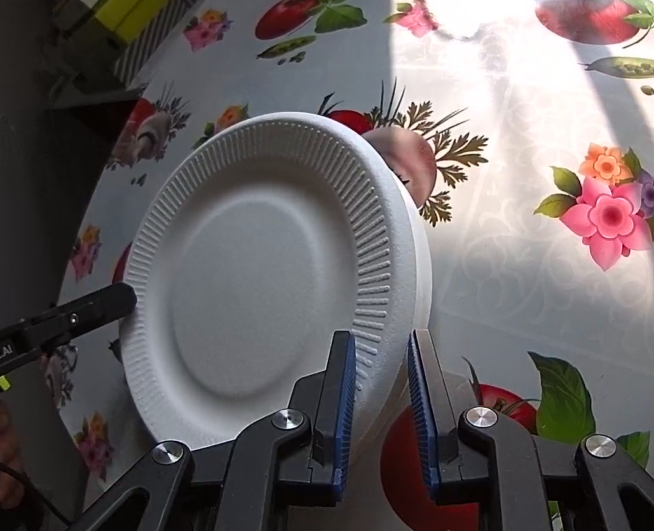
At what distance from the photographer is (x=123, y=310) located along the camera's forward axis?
19.7 cm

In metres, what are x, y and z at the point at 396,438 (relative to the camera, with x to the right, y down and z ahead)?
(0.026, 0.070, 0.144)

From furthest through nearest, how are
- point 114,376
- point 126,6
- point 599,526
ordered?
point 126,6, point 114,376, point 599,526

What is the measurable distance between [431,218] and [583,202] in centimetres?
6.8

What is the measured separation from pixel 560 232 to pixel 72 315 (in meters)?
0.234

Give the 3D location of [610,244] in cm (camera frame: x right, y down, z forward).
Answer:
(11.1, -0.7, 12.5)

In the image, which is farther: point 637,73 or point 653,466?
point 637,73

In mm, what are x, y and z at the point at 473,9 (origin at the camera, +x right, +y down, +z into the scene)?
(90, -164, 197)

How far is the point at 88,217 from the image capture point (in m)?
0.334

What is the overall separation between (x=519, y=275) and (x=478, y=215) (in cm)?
3.2

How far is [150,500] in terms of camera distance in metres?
0.057

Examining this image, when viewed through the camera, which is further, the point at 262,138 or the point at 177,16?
the point at 177,16

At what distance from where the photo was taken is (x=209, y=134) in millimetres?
277

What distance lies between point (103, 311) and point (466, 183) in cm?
19.5

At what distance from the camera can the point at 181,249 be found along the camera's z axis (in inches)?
8.16

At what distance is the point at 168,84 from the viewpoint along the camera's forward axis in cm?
33.8

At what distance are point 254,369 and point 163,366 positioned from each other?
6.5cm

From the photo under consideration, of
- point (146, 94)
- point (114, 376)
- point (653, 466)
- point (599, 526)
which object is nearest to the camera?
point (599, 526)

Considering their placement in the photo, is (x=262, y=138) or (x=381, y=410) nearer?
(x=381, y=410)

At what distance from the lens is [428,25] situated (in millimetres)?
210

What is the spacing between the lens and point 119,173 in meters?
0.331

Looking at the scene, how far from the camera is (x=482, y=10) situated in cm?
19.4

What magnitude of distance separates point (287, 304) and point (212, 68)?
26.7cm
